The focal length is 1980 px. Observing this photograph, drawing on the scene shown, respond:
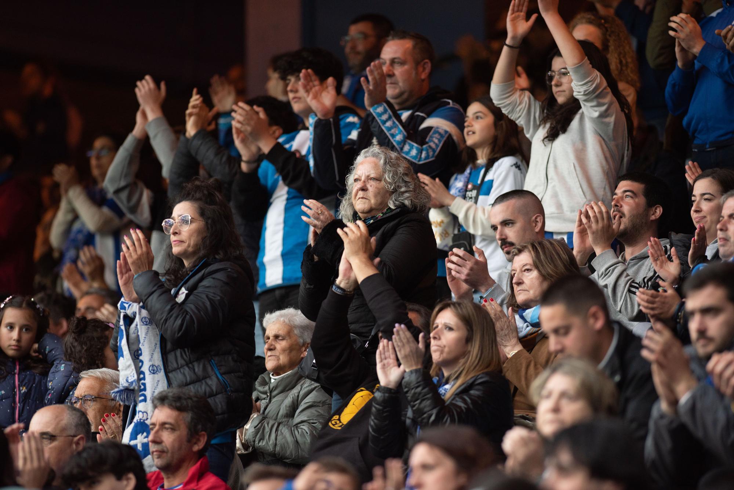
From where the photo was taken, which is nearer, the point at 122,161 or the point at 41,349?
the point at 41,349

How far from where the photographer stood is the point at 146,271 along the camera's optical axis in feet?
27.1

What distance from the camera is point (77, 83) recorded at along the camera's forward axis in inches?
959

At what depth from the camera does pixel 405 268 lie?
8.45 m

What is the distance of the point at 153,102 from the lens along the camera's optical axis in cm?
1346

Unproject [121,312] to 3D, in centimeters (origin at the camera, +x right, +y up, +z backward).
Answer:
(-104, -29, -839)

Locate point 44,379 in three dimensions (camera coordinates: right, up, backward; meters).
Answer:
(-1.72, -0.72, -10.55)

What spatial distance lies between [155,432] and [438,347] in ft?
3.96

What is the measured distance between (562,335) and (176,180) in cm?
685

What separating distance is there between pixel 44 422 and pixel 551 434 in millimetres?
3414

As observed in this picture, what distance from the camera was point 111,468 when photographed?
7.31m

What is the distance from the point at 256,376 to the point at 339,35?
712cm

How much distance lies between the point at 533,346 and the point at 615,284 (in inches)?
17.3

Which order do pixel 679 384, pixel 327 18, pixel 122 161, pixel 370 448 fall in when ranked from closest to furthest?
pixel 679 384, pixel 370 448, pixel 122 161, pixel 327 18

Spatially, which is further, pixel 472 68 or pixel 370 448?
pixel 472 68

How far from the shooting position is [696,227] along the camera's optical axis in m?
8.43

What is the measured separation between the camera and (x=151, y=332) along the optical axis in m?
8.26

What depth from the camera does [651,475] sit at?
567 centimetres

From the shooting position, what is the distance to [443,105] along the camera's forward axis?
38.4 feet

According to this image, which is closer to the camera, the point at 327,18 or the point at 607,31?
the point at 607,31

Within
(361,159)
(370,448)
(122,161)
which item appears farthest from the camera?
(122,161)

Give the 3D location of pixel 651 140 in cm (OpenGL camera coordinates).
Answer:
(174, 64, -1206)

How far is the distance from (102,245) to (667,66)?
515 centimetres
